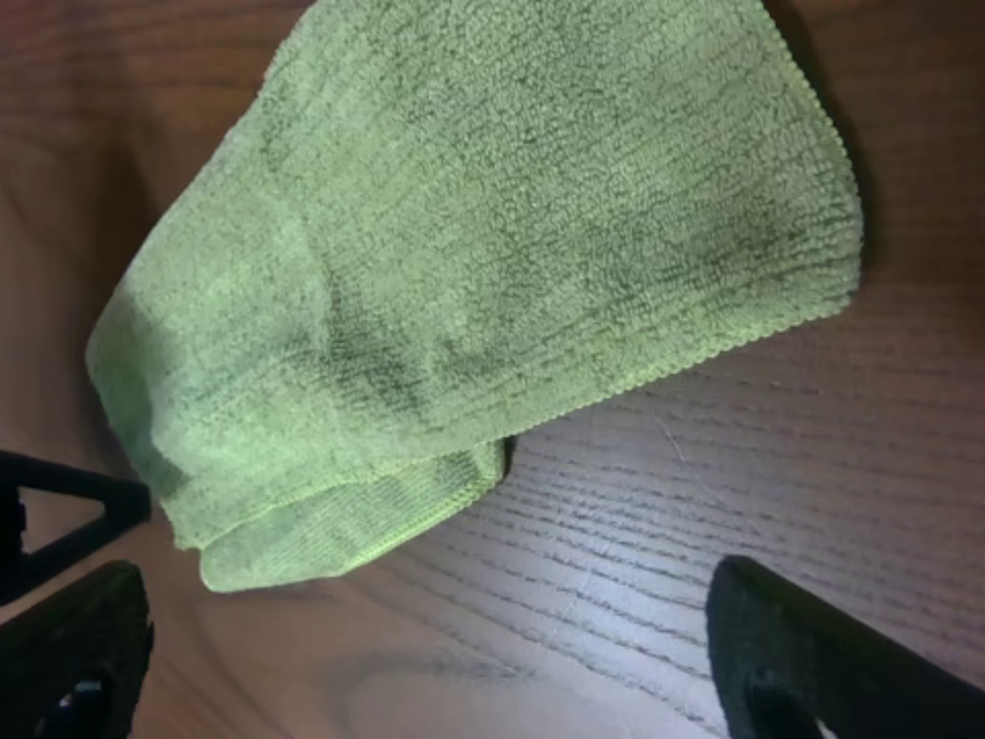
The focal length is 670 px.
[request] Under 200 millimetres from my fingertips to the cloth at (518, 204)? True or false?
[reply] true
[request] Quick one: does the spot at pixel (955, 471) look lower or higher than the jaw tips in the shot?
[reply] higher
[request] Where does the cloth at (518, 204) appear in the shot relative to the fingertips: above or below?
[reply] above
